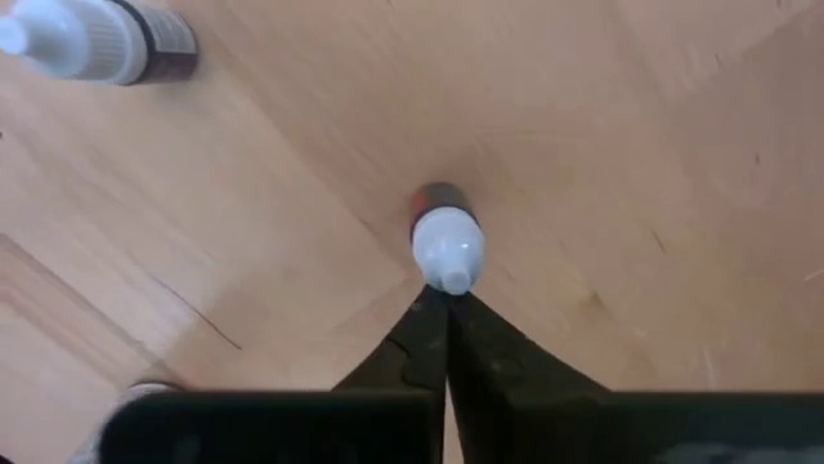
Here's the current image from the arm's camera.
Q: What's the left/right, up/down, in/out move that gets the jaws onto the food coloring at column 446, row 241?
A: left: 0.00 m, up: 0.02 m and back: 0.00 m
